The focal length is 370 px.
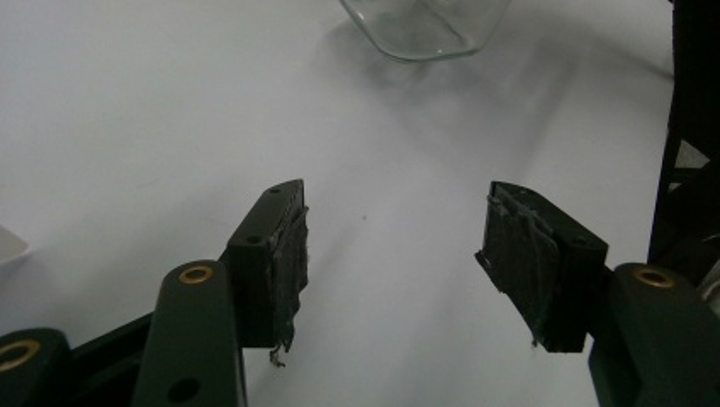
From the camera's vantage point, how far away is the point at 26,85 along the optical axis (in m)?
0.150

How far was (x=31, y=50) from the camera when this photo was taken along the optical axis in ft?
0.517

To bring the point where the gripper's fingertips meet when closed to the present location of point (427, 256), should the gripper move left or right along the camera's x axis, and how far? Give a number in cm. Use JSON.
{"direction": "right", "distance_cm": 2.1}

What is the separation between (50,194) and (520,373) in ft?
0.655

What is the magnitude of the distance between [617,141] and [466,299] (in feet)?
0.591

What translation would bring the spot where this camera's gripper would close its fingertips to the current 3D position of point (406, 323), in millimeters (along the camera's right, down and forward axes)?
(9, 48, 41)

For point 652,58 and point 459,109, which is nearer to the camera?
point 459,109

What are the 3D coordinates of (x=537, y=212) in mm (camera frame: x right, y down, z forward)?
(41, 2, 85)

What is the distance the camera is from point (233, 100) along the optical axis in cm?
17.6

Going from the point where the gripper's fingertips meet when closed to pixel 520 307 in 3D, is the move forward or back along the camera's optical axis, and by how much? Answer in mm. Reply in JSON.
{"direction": "back", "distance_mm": 23}

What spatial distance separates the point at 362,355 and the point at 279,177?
3.27 inches

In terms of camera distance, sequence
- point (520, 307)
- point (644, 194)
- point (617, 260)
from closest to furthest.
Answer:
point (520, 307)
point (617, 260)
point (644, 194)

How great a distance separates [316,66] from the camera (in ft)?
0.665

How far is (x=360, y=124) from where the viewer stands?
19.3 cm

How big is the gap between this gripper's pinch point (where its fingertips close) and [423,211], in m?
0.072

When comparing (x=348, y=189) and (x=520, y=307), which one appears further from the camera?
(x=348, y=189)

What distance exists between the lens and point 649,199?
237 mm

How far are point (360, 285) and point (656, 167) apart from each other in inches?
9.31

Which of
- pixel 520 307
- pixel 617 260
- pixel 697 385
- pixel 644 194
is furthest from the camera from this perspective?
pixel 644 194

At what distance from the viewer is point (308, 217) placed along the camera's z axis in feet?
0.526

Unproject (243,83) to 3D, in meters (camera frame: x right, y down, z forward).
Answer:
(-0.058, -0.060, 0.183)

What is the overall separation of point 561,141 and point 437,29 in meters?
0.111

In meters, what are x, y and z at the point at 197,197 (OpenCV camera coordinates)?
(-0.066, -0.003, 0.151)

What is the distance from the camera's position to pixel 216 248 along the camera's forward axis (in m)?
0.144

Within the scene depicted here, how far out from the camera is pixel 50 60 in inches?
6.23

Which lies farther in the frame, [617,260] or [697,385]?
[617,260]
